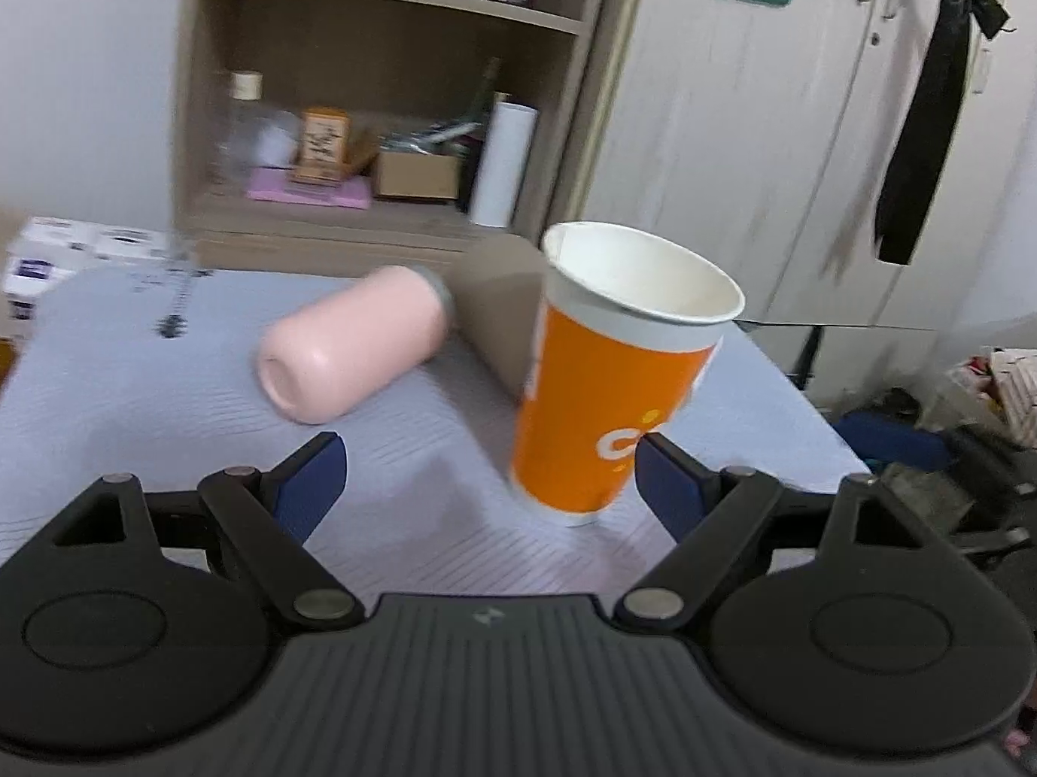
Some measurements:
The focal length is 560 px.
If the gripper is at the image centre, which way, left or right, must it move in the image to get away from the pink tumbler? Right.
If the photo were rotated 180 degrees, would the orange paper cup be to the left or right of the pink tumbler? Left.
